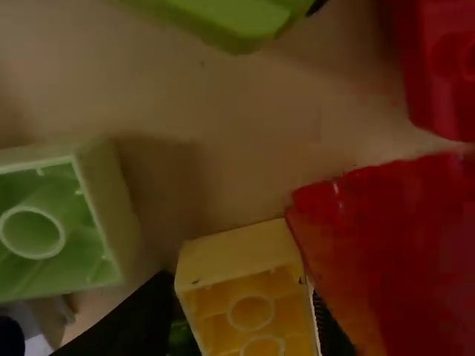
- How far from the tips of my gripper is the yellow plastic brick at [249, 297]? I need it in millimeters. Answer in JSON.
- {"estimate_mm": 15}
